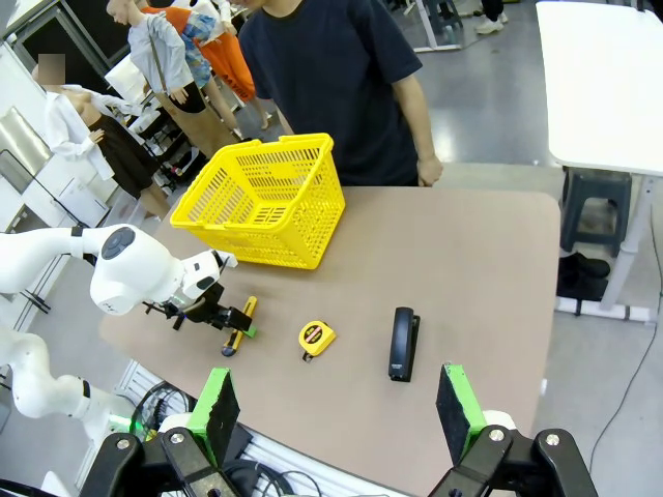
Side to side, the width of the round yellow tape measure near column 316, row 335 is about 2.5 inches.
The yellow basket near column 264, row 202 and the black stapler near column 403, row 345 are 23.4 inches apart.
The maximum extent of the black stapler near column 403, row 345 is roughly 4.7 inches.
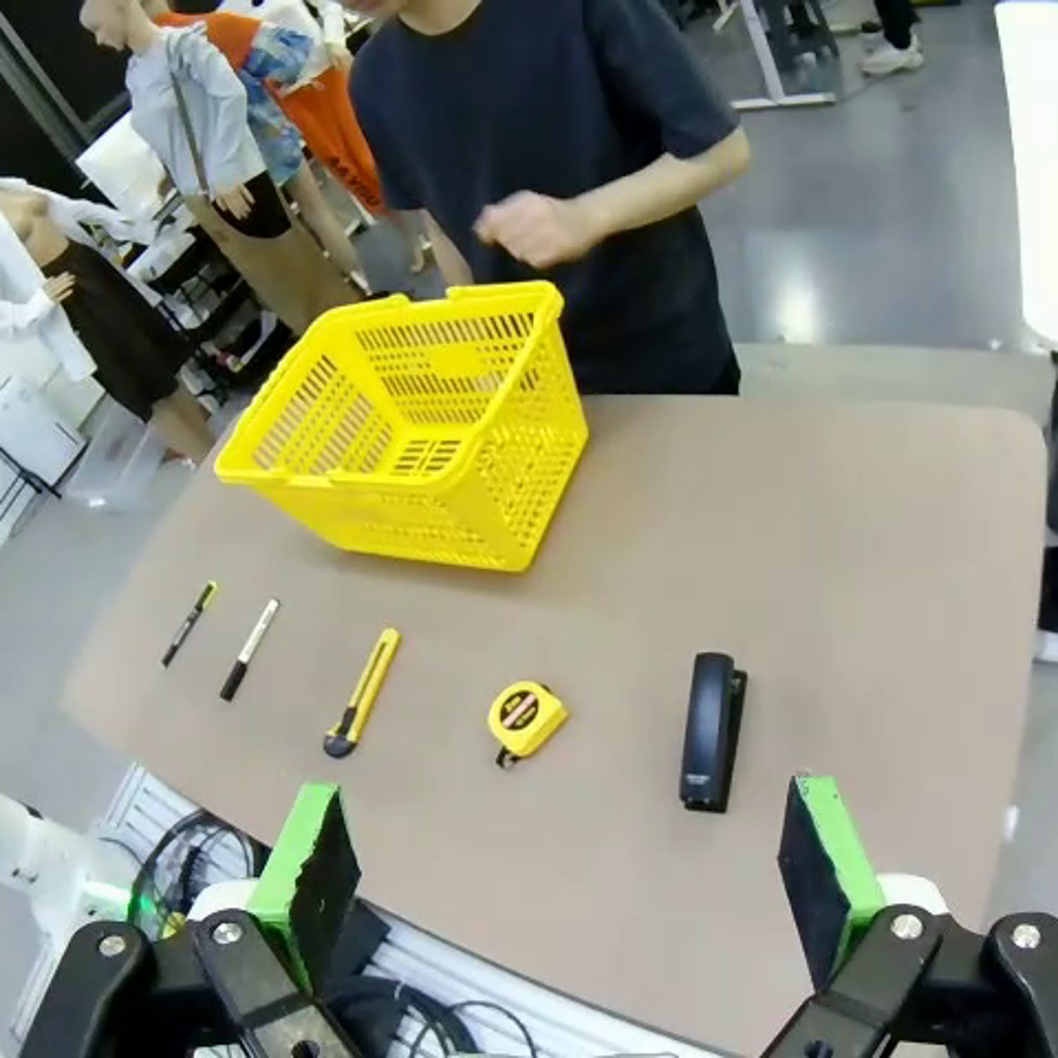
The yellow basket near column 417, row 422 and the black stapler near column 715, row 732 are 23.4 inches apart.
